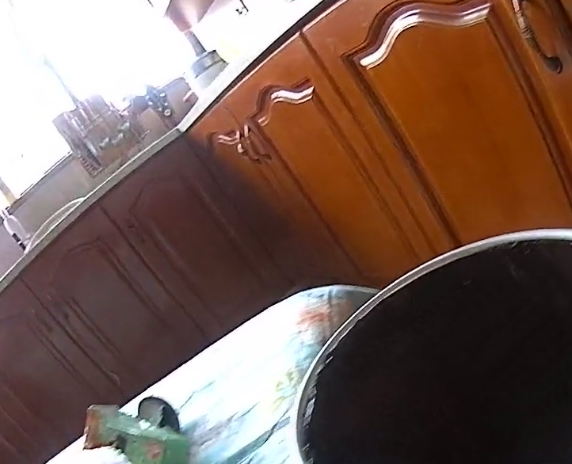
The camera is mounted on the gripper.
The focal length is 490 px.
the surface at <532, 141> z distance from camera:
0.581 meters
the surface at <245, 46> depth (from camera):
1.499 meters
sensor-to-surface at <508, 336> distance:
0.292 meters
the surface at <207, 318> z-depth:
1.679 meters
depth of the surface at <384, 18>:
0.654 meters
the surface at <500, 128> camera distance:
0.615 meters
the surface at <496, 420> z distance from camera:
0.290 meters
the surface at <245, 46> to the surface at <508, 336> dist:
1.411 meters
